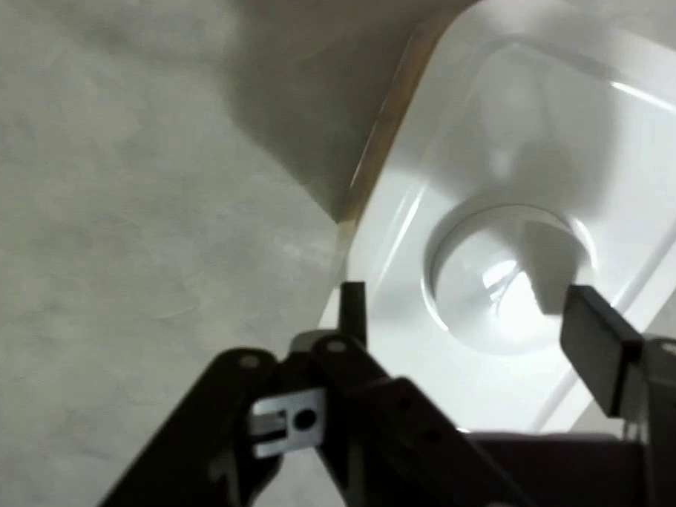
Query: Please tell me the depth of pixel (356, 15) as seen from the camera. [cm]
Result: Maybe 30.2 cm.
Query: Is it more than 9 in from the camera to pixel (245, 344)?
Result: Yes
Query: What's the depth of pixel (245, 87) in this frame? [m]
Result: Depth: 0.323 m.
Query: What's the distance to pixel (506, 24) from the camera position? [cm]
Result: Roughly 15.8 cm.
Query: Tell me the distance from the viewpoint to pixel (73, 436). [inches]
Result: It's about 17.9 in away.
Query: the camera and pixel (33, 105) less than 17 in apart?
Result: Yes
